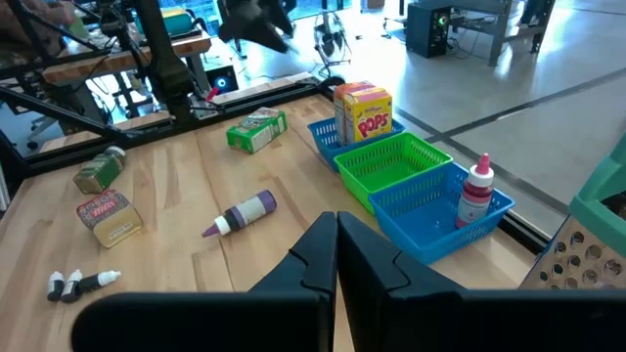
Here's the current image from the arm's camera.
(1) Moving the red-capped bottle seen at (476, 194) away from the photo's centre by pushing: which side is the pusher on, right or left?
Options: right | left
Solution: left
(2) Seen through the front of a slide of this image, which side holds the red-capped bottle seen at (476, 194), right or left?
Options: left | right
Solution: right
